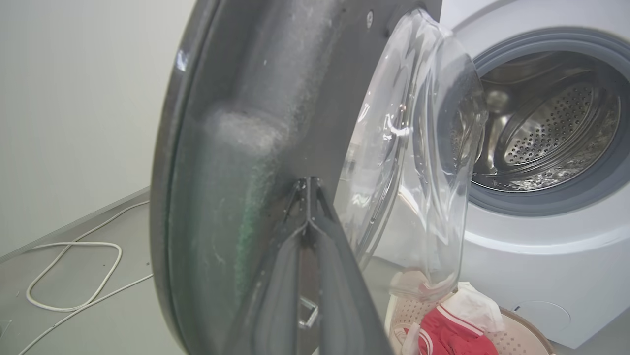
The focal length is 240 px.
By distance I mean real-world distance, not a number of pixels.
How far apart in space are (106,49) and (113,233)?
59.5cm

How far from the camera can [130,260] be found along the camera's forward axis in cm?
73.3

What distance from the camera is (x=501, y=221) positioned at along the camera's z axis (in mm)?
513

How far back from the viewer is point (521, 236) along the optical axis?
50.6 cm

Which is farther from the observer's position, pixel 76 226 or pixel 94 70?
pixel 76 226

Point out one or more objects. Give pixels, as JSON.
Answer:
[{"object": "door", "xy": [236, 148]}]

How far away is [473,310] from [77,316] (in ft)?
3.087

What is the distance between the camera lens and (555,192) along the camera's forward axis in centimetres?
47.3

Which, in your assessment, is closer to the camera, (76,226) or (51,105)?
(51,105)

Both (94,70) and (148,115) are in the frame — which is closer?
(94,70)

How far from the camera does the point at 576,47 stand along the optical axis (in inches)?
13.98

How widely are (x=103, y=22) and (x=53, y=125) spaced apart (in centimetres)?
32.1

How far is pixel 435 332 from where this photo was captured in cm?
51.0

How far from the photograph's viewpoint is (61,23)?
1.883ft

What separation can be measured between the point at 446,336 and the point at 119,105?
1060 mm

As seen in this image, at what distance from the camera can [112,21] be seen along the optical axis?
63.7 cm

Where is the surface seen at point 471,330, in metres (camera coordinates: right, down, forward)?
(0.345, 0.345, 0.514)

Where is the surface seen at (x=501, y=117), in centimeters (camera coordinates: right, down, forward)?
(58.8, -17.0, 74.5)
